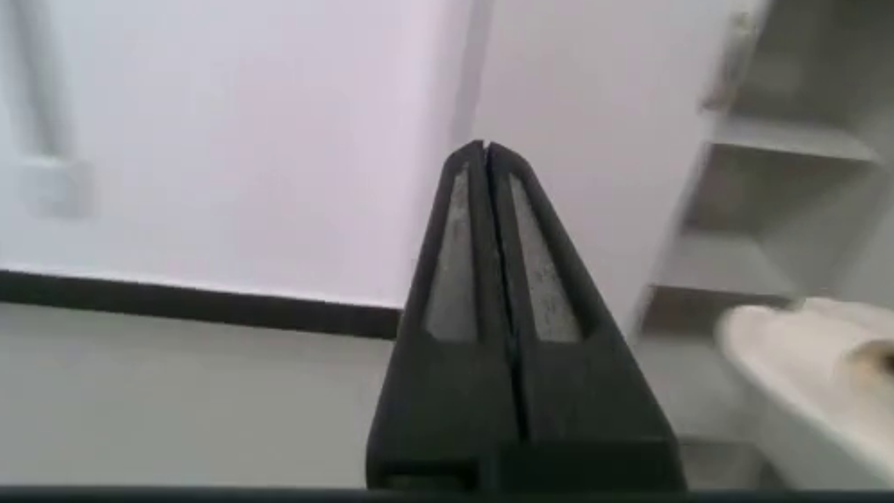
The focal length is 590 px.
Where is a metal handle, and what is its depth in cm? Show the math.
Pixel: (740, 27)
Edge pixels: (718, 108), (748, 13)
Apparent span = √((748 - 718)² + (108 - 13)²) = 100 px
Real span ≈ 9.3 cm
Distance = focal length × real span / apparent span = 590 × 9.3 / 100 = 54.9 cm
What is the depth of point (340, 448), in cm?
92.3
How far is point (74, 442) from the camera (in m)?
0.881
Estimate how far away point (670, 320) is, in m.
1.014
